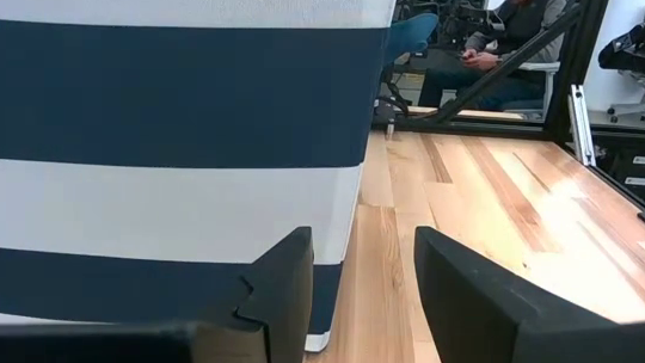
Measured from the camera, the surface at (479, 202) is 49 centimetres away.
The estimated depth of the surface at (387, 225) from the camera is 43 centimetres.
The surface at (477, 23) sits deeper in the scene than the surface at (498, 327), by 188 centimetres.
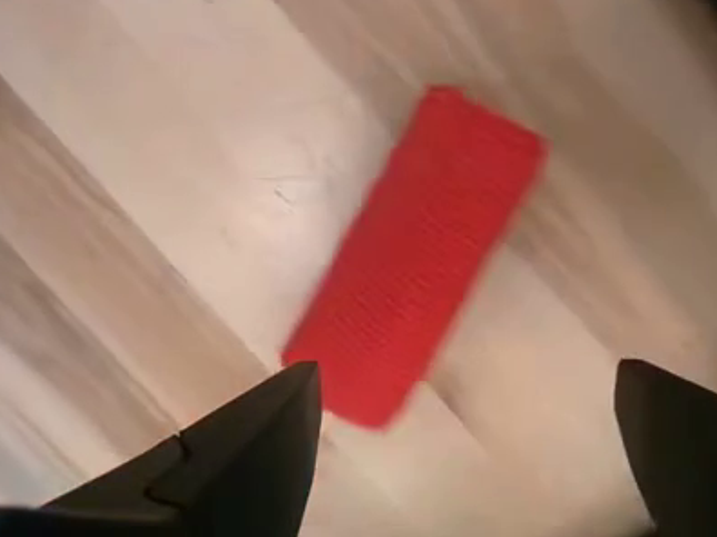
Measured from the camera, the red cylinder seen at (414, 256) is 17 centimetres away.
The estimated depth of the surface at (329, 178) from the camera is 20 centimetres.
